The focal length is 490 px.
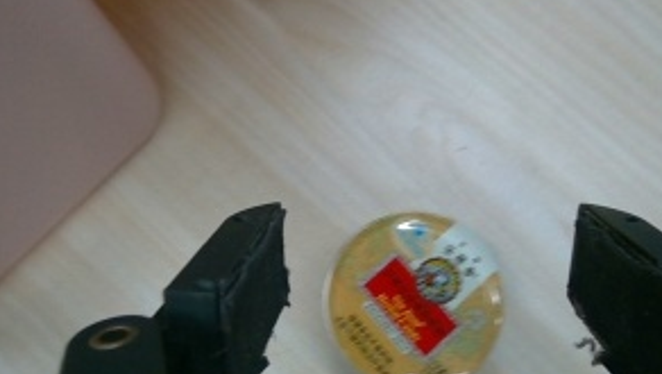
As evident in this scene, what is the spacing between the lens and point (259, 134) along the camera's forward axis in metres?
0.23

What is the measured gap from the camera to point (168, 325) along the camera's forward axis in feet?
0.23

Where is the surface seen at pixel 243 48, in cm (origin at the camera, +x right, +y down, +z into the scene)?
(-4.0, -6.4, 23.7)

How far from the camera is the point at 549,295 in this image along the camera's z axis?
0.21 m

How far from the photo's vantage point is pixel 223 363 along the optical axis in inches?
2.81

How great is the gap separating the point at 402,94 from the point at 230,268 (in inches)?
6.78

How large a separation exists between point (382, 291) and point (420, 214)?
3.4cm

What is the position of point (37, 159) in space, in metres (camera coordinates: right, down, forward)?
(-0.099, -0.009, 0.178)

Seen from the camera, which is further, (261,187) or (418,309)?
(261,187)

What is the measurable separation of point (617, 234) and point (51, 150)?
6.98 inches

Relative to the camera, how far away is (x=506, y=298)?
210mm

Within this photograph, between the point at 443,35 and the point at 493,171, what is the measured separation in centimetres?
7.1

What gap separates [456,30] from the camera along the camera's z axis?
0.24 metres

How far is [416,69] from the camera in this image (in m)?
0.23

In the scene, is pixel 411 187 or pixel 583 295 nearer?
pixel 583 295

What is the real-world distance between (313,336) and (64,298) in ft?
0.34

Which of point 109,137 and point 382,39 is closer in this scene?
point 109,137

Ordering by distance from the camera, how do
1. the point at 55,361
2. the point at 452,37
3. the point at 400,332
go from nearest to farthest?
1. the point at 400,332
2. the point at 55,361
3. the point at 452,37

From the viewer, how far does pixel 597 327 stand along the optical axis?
8.7 cm

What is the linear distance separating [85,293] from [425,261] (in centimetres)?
14.1

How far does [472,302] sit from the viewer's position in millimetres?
186

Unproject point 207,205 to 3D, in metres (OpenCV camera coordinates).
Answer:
(-0.053, 0.008, 0.221)

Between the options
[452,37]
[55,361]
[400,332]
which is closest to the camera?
[400,332]
